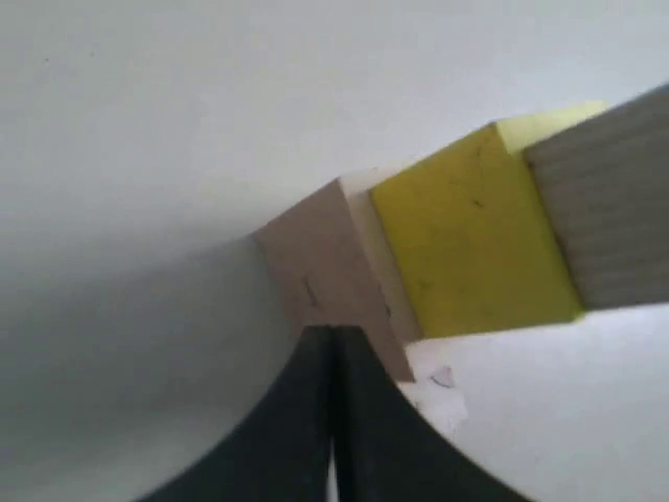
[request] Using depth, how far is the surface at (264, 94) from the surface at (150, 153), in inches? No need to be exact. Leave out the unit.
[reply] 3
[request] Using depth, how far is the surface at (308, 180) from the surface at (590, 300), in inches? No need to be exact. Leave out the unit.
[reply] 7
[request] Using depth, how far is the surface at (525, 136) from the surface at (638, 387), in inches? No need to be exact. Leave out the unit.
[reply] 12
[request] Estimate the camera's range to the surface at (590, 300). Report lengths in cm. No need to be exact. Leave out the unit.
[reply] 13
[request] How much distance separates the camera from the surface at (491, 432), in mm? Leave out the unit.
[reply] 294
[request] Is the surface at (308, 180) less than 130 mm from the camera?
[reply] Nope
